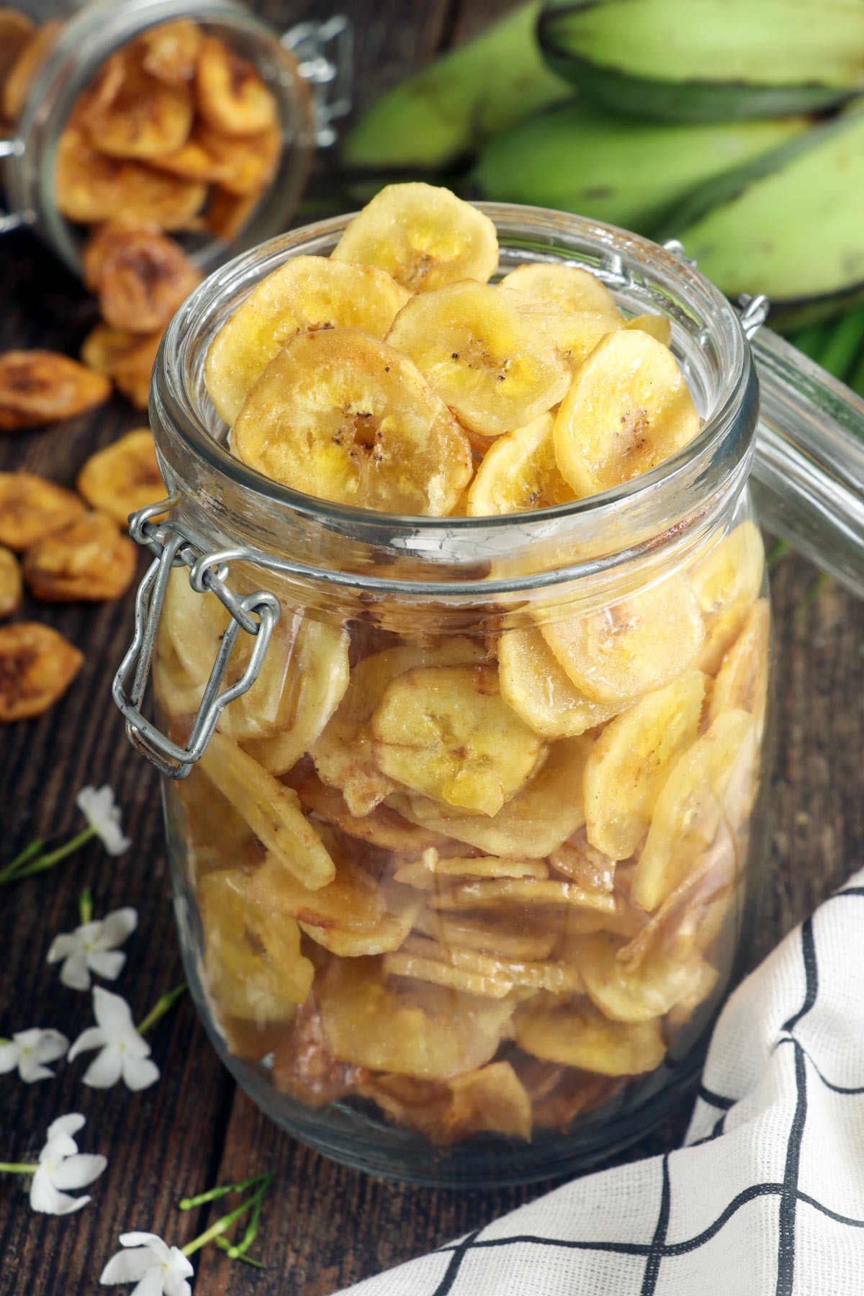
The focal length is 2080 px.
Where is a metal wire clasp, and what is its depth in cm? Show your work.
Pixel: (147, 623)
Endpoints: (173, 499), (179, 777)
Span in pixels = sqrt((179 - 173)**2 + (777 - 499)**2) = 278 px
True span ~ 4.1 cm
Distance from the camera = focal length * true span / span in pixels = 2080 * 4.1 / 278 = 30.7 cm
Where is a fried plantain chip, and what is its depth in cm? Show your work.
Pixel: (137, 275)
Endpoints: (96, 231), (173, 314)
Span in pixels = sqrt((173 - 96)**2 + (314 - 231)**2) = 113 px
True span ~ 2.9 cm
Distance from the camera = focal length * true span / span in pixels = 2080 * 2.9 / 113 = 53.4 cm
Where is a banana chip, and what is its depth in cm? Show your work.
Pixel: (354, 428)
Endpoints: (255, 387), (470, 474)
Span in pixels = sqrt((470 - 255)**2 + (474 - 387)**2) = 232 px
True span ~ 3.4 cm
Distance from the camera = focal length * true span / span in pixels = 2080 * 3.4 / 232 = 30.5 cm
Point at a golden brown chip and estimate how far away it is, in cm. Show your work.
Pixel: (119, 187)
Endpoints: (56, 168), (199, 210)
Span in pixels = sqrt((199 - 56)**2 + (210 - 168)**2) = 149 px
True span ~ 4.0 cm
Distance from the camera = focal length * true span / span in pixels = 2080 * 4.0 / 149 = 55.8 cm
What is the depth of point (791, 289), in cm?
48.4
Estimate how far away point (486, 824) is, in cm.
30.7
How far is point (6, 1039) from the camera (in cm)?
37.9
